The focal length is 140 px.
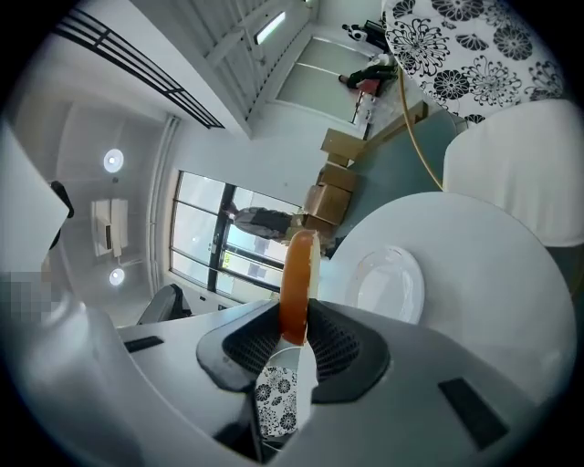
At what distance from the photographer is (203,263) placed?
3.855 meters

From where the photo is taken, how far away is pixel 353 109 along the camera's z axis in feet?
8.817

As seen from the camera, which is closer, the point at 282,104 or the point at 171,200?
the point at 282,104

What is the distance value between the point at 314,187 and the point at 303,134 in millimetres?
1458

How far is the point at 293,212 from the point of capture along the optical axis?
348.1 centimetres

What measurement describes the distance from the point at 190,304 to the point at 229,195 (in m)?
3.982

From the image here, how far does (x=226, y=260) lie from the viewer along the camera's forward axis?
3.813 meters

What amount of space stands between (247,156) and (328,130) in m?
1.996

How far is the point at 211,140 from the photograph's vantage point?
290.1 cm

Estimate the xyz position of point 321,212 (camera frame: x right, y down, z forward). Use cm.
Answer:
(47.1, -32.6, 215.8)

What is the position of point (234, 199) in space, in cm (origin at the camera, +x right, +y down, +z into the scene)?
(-154.0, -91.0, 347.6)

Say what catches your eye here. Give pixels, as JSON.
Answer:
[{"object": "plate", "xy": [391, 285]}]

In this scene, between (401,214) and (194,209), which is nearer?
(401,214)

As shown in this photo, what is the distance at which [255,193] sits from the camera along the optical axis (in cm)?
342.9

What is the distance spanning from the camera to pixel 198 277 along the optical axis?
399.6 cm

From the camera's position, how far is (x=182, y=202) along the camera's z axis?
11.492ft

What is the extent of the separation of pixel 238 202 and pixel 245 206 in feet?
0.740

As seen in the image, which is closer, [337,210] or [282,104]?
[337,210]
